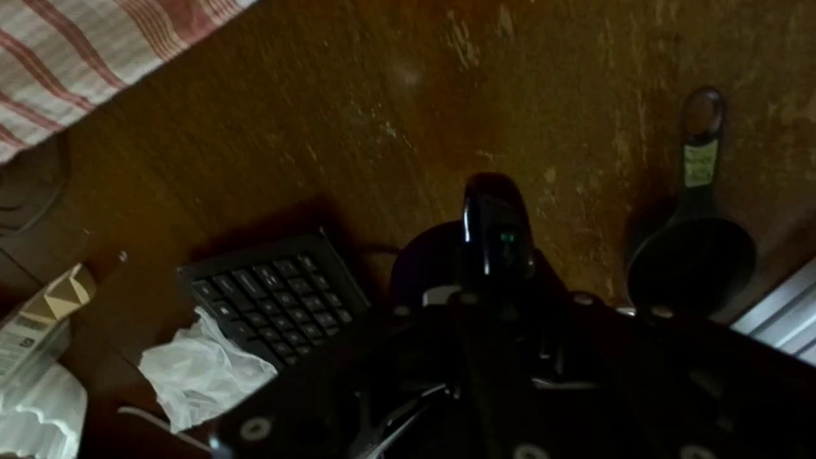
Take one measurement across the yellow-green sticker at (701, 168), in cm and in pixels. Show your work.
True span ≈ 2.3 cm
Edge pixels: (701, 146), (701, 185)
Span in pixels = 185 - 146 = 39 px
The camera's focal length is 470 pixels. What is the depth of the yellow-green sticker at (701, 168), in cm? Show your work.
Distance from the camera = focal length × true span / span in pixels = 470 × 2.3 / 39 = 27.7 cm
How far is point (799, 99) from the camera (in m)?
0.276
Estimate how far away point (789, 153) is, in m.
0.297
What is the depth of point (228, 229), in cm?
35.2
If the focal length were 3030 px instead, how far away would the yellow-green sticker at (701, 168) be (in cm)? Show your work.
Distance from the camera = focal length × true span / span in pixels = 3030 × 2.3 / 39 = 178.7 cm
